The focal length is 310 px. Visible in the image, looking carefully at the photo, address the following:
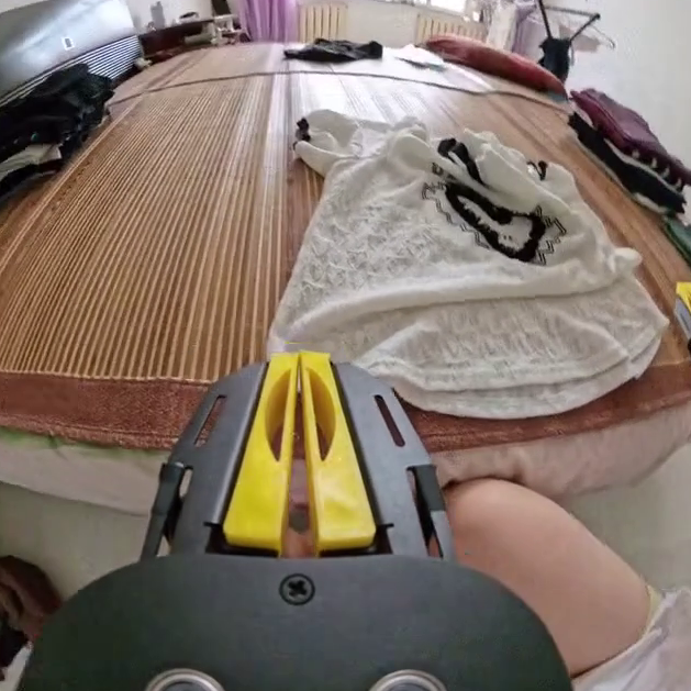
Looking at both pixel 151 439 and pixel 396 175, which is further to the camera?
pixel 396 175

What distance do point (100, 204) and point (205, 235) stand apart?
0.873 ft

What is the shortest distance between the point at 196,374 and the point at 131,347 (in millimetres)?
91

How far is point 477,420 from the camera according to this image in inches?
11.75

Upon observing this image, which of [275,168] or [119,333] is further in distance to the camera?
[275,168]

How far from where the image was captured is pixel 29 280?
0.309 metres

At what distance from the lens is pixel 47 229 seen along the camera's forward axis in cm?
37.1

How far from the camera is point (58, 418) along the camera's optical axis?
0.231 metres

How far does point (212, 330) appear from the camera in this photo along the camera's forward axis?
12.44 inches

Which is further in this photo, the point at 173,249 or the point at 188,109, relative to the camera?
the point at 188,109

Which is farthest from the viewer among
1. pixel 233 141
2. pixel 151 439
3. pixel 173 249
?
pixel 233 141

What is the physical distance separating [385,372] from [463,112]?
35.87 inches

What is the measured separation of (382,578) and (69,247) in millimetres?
578

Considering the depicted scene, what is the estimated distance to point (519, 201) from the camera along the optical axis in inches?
18.13

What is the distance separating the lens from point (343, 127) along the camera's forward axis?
53.4 centimetres

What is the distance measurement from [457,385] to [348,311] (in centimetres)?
13.6

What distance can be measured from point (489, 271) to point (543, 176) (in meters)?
0.353

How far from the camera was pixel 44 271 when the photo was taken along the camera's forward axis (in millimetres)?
322

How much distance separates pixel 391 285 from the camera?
35.4 centimetres

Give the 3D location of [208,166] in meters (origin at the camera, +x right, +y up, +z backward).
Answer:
(-0.244, 0.341, -0.486)

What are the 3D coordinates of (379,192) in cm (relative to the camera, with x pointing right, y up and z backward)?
(6.0, 24.0, -46.0)

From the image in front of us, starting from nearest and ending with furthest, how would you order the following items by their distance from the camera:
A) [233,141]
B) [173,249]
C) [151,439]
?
1. [151,439]
2. [173,249]
3. [233,141]

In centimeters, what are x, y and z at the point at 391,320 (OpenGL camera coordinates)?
(5.0, 2.8, -33.4)
